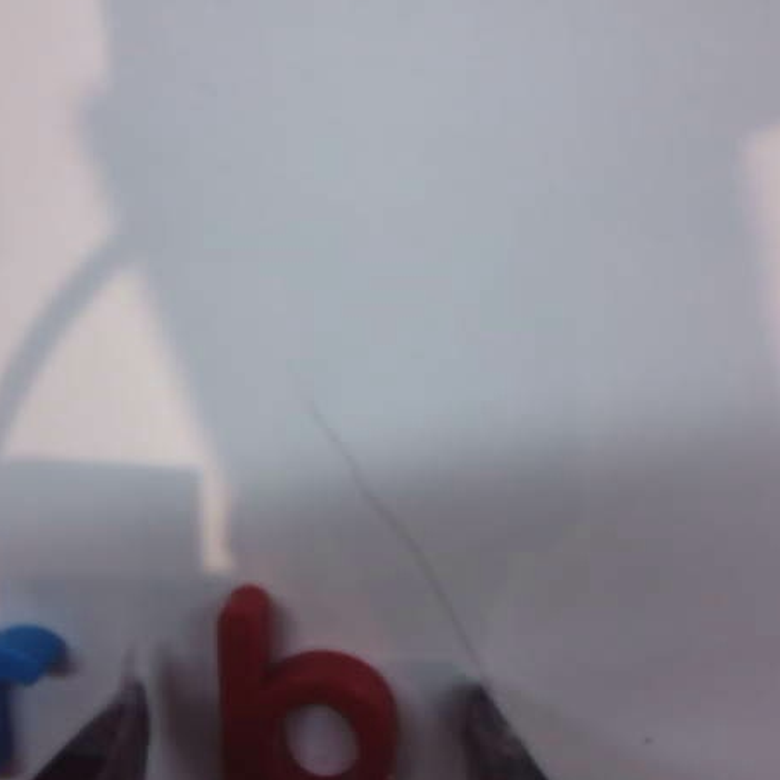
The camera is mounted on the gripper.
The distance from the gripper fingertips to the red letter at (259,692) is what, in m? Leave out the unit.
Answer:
0.008
